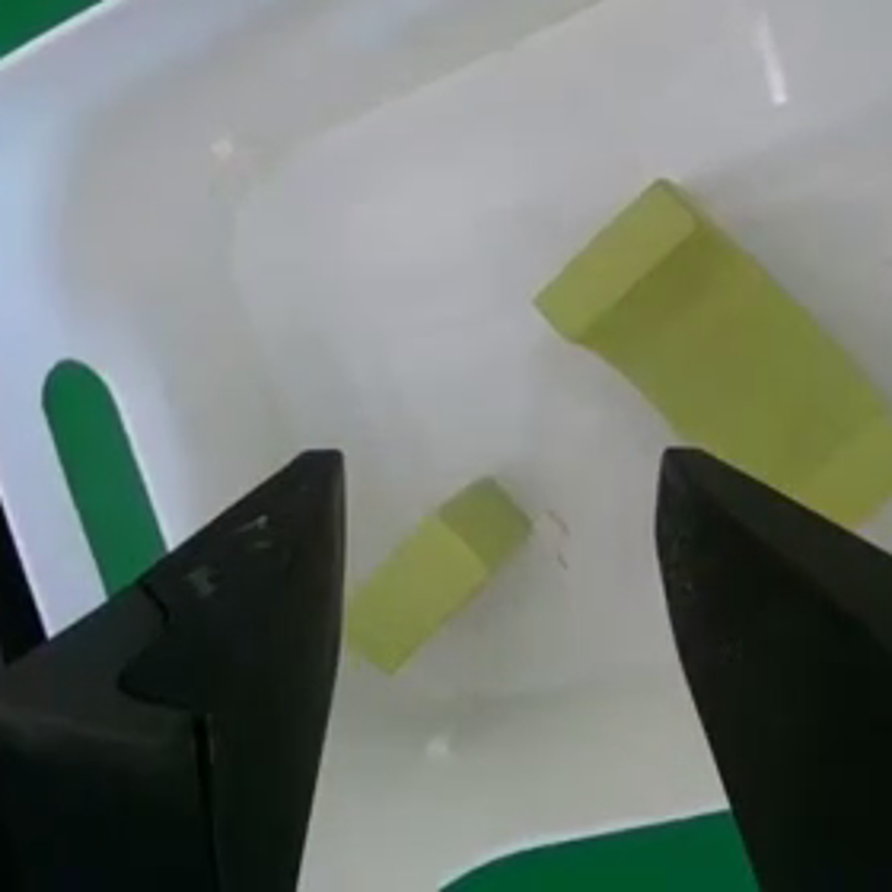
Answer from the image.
Reading the photo row by row from the bottom, which of the lime bar or the small lime cube at column 438, row 575 would you reach first? -> the small lime cube
In standard image coordinates, where y grows downward, which of the small lime cube at column 438, row 575 or the lime bar has the larger y value? -> the small lime cube
To slide the small lime cube at column 438, row 575 toward the lime bar, which way do I push it, right or left, from the camera's view? -> right
With image x growing to the right, if the target is the lime bar and the gripper is at the small lime cube at column 438, row 575, is the error (target x minus gripper x) negative or positive? -> positive
